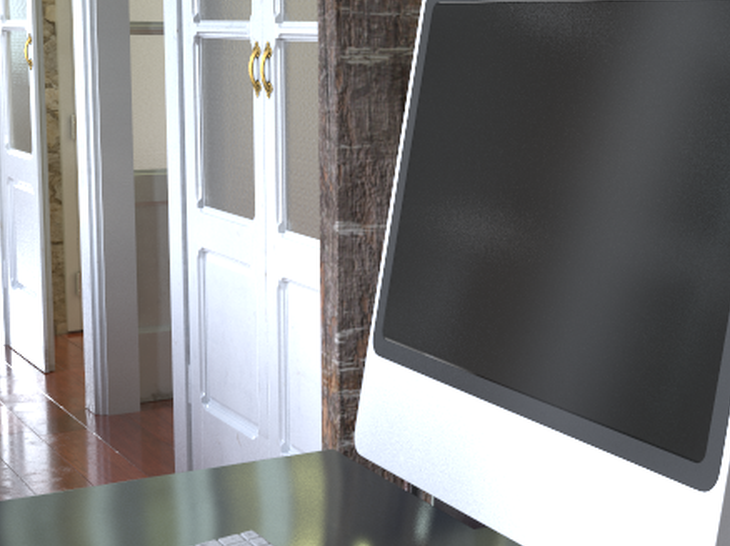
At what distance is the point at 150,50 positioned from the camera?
4620mm

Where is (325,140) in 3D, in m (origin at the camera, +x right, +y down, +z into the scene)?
(-0.06, -0.21, 2.34)

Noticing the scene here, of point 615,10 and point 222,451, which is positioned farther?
point 222,451

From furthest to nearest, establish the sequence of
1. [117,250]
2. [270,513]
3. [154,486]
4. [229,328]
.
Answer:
[117,250] → [229,328] → [154,486] → [270,513]

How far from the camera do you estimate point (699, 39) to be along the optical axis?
3.07 ft

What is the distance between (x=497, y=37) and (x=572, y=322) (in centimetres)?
26

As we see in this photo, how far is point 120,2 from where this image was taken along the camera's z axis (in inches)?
175

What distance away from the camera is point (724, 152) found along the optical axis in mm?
903

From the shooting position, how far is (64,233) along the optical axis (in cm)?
577

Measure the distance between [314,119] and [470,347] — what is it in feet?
6.51

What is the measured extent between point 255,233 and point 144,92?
140 cm

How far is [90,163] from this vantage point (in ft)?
14.8

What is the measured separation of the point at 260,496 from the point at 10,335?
4.32 m

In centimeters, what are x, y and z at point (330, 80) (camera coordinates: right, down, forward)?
(-5, -30, 231)

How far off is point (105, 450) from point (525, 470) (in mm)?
3304

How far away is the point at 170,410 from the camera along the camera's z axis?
4667mm

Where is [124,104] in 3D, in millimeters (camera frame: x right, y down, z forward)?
(-706, -503, 4495)

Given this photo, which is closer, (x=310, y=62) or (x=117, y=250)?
(x=310, y=62)

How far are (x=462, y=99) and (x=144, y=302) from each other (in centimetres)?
362

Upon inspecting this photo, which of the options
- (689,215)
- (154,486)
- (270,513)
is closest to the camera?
(689,215)

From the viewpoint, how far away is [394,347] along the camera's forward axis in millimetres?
1260

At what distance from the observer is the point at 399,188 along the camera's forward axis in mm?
1280

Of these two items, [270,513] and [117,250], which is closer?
[270,513]
